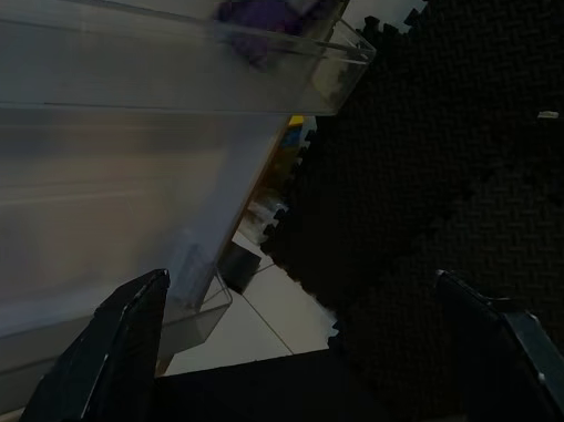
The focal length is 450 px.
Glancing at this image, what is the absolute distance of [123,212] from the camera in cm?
42.5

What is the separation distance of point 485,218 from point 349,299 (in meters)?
0.340

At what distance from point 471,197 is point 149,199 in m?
0.678

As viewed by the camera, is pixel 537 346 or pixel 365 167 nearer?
pixel 537 346

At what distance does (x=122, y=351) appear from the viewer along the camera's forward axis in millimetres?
78

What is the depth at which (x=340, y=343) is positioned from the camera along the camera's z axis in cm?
98.1

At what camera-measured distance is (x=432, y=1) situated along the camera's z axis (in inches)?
36.14

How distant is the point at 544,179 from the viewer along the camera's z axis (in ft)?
2.802

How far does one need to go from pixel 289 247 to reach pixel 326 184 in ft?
0.591

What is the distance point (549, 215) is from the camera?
84.4 cm

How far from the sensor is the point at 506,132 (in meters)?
0.888

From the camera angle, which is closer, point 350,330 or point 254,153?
point 254,153

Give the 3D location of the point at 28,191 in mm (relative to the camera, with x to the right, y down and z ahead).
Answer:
(-199, -16, 341)

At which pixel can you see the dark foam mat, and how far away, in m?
(468, 156), 0.910 m

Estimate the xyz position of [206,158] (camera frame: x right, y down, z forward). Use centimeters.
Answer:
(-7.4, -5.1, 43.9)

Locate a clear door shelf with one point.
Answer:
(133, 67)

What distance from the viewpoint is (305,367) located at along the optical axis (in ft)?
2.896

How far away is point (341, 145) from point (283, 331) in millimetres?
437

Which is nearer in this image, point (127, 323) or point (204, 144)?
point (127, 323)
